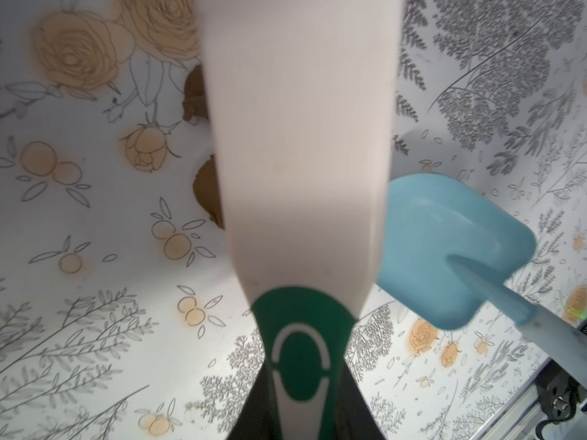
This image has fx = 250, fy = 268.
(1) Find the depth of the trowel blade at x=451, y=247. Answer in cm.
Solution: 14.2
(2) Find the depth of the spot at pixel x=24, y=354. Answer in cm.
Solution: 11.2
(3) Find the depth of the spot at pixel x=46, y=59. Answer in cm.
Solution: 9.7
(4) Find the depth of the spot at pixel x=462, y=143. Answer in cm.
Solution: 16.6
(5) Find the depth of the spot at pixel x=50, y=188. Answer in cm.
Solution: 10.4
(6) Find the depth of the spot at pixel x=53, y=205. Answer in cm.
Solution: 10.6
